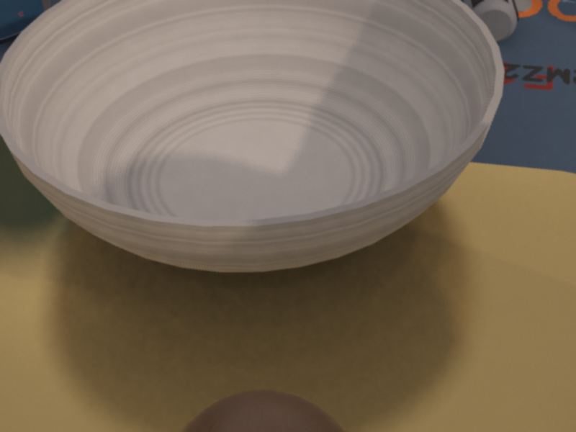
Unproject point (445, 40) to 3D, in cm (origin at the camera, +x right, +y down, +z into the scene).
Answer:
(6.5, -7.3, 43.6)

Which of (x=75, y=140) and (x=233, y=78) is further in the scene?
(x=233, y=78)

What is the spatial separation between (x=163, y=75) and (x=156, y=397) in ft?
0.560

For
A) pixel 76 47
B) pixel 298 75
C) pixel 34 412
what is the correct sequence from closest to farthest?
1. pixel 34 412
2. pixel 76 47
3. pixel 298 75

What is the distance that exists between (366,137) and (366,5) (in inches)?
2.41

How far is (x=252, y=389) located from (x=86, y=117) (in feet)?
0.496

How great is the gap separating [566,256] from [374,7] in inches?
5.61

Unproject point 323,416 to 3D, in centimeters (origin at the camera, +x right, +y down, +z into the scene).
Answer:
(0.9, 5.3, 28.0)

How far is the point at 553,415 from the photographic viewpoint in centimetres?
34.0

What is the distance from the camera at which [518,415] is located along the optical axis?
1.116ft

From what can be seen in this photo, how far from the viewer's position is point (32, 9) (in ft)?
1.735

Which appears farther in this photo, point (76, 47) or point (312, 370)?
point (76, 47)

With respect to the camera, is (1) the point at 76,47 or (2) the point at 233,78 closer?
(1) the point at 76,47

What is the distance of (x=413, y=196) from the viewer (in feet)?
1.129

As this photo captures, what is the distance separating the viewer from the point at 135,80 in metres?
0.463

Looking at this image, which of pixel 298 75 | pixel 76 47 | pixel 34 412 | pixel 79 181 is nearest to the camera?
pixel 34 412

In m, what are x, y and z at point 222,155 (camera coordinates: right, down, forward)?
(-0.028, -0.026, 0.446)

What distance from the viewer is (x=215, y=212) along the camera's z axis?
0.417 metres

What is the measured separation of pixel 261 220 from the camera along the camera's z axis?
32.8cm

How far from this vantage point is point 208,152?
448 mm

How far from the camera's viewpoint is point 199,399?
1.147ft

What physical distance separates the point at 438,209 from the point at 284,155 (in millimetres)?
70

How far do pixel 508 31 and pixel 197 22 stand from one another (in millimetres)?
150
